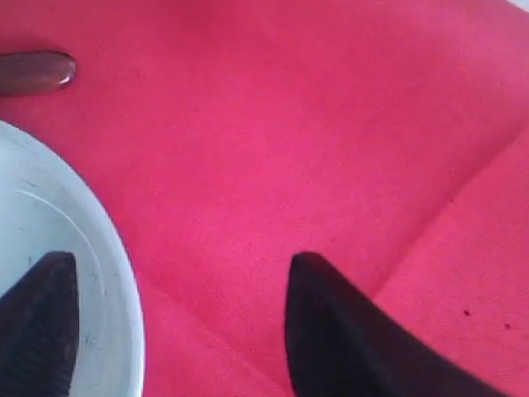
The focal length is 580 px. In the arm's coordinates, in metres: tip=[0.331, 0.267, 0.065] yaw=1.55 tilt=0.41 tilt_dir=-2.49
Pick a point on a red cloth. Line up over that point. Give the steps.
Red cloth: pixel (296, 84)
Going straight down, the gripper lands at: (240, 225)
Error right in the image ≈ 0.017 m
Error up in the image ≈ 0.047 m
Image right, in the arm's axes = (cos(yaw), sin(yaw)) = (cos(1.55), sin(1.55)) = (0.021, 1.000)
Image up, in the arm's axes = (-sin(yaw), cos(yaw)) = (-1.000, 0.021)
Move = error right × image right + error up × image up = 0.017 × (0.021, 1.000) + 0.047 × (-1.000, 0.021) = (-0.047, 0.018) m
New position = tip + move = (0.331, 0.267) + (-0.047, 0.018) = (0.284, 0.285) m
Distance to move = √((-0.047)² + 0.018²) = 0.050 m
Lined up before moving (within 0.02 m)? 0.050 ≥ 0.02, so no
